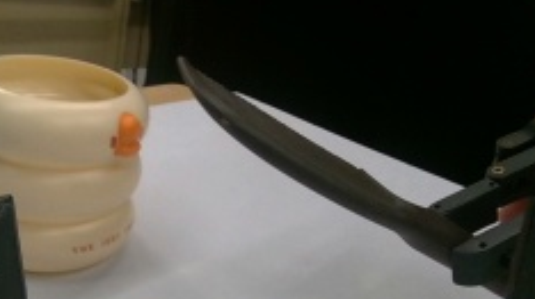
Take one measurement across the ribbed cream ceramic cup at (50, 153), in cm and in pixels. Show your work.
Real size: about 12.8 cm
Opposite edges: (50, 55), (50, 270)
Apparent size = 270 - 55 = 215 px
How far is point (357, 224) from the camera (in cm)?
40.5
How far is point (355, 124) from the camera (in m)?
1.305
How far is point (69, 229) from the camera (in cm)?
26.5
